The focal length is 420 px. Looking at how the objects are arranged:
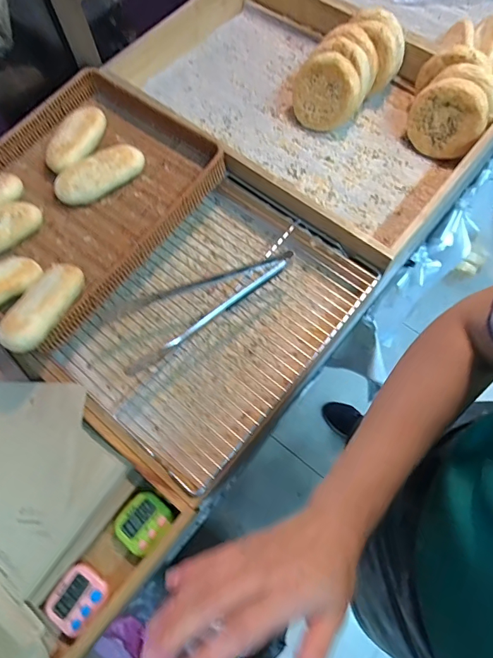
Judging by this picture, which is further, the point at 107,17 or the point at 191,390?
the point at 107,17

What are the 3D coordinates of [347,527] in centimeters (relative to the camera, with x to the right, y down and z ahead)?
(7.8, 15.3, 32.2)

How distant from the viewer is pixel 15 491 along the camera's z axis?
0.529 metres

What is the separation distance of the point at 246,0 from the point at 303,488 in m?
1.300

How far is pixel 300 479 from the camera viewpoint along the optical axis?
1.329 metres

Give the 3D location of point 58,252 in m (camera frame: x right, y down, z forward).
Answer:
(-0.286, -0.116, 0.635)

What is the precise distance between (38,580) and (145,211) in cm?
51.6

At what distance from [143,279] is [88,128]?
282 millimetres

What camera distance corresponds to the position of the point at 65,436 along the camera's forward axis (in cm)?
54.8

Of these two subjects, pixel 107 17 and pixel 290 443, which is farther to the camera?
pixel 290 443

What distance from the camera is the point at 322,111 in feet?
2.442

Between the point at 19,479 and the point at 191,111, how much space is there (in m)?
0.699

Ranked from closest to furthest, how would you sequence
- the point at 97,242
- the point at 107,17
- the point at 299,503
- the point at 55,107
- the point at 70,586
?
the point at 70,586 < the point at 97,242 < the point at 55,107 < the point at 107,17 < the point at 299,503

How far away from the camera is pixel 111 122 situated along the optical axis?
0.724 metres

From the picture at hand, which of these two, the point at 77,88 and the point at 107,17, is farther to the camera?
the point at 107,17

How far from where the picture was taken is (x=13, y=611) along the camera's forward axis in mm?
473

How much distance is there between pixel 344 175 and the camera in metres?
0.732

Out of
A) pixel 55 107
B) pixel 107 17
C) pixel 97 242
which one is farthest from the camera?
pixel 107 17

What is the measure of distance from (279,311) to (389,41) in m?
0.522

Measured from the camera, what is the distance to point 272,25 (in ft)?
2.985

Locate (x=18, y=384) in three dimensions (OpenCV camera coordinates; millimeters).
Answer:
(-315, 76, 575)

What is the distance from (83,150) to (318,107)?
414mm

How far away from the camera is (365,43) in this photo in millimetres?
720
